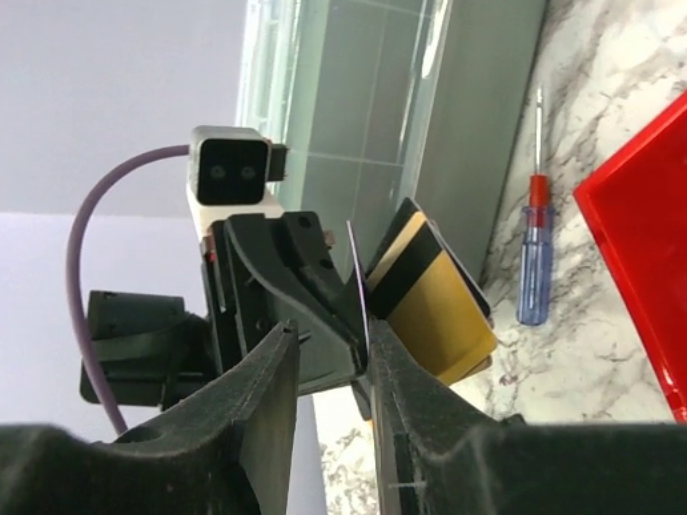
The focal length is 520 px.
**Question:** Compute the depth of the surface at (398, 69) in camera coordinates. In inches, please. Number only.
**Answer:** 15.3

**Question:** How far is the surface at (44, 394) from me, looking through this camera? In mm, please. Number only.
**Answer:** 845

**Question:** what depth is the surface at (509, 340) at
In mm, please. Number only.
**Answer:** 457

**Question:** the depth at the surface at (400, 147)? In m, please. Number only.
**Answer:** 0.406

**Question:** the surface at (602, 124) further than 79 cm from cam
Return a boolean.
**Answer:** false

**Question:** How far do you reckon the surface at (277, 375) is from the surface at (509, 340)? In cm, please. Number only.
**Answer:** 38.8

